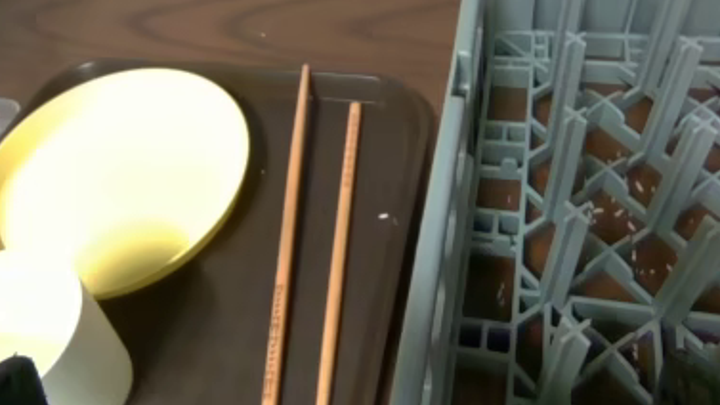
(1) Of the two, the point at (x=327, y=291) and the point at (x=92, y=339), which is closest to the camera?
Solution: The point at (x=92, y=339)
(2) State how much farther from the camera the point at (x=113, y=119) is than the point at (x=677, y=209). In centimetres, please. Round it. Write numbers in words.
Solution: Twelve centimetres
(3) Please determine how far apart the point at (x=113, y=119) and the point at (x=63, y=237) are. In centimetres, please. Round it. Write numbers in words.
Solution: Ten centimetres
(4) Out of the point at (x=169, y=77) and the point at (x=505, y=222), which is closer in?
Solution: The point at (x=505, y=222)
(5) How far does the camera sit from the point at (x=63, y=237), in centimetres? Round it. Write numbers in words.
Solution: Thirty-eight centimetres
